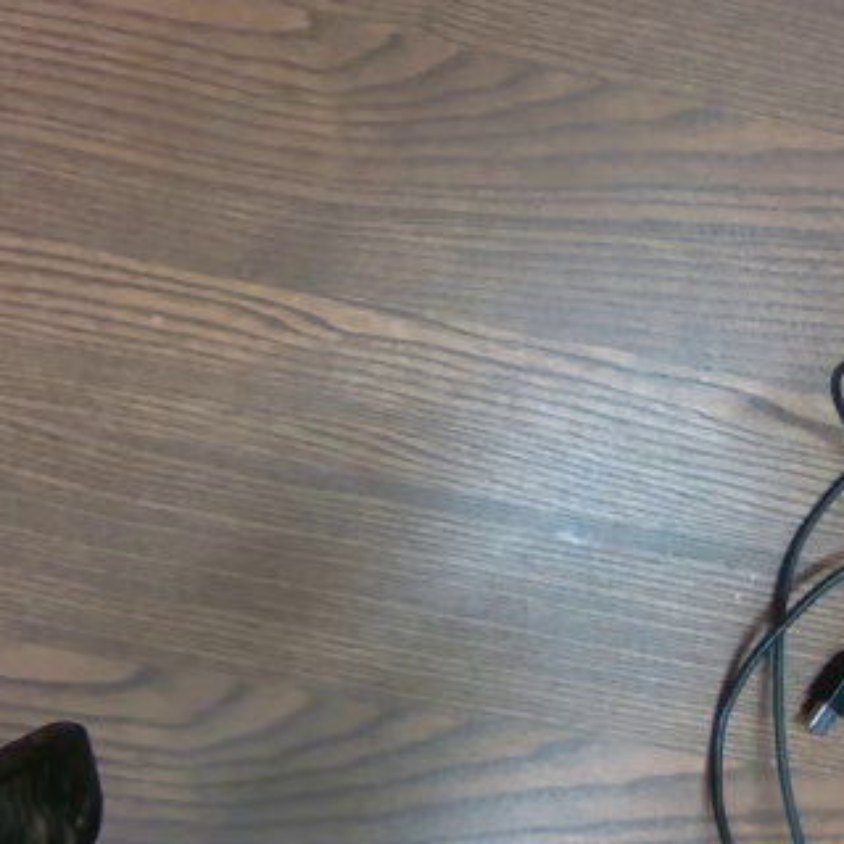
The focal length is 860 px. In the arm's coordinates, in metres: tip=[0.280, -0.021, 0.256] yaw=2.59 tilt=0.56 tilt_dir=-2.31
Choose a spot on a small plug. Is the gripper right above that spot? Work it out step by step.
Small plug: pixel (834, 689)
Spot straight below the gripper: (451, 613)
Offset right in the image: about 0.163 m
Offset up in the image: about -0.031 m
Image right, in the arm's axes = (cos(yaw), sin(yaw)) = (cos(2.59), sin(2.59)) = (-0.852, 0.524)
Image up, in the arm's axes = (-sin(yaw), cos(yaw)) = (-0.524, -0.852)
Move = offset right * image right + offset up * image up = 0.163 * (-0.852, 0.524) + (-0.031) * (-0.524, -0.852) = (-0.123, 0.112) m
Goal = tip + move = (0.280, -0.021) + (-0.123, 0.112) = (0.157, 0.091) m
Distance to move = sqrt((-0.123)^2 + 0.112^2) = 0.166 m
Lined up (within 0.02 m)? 0.166 >= 0.02, so no
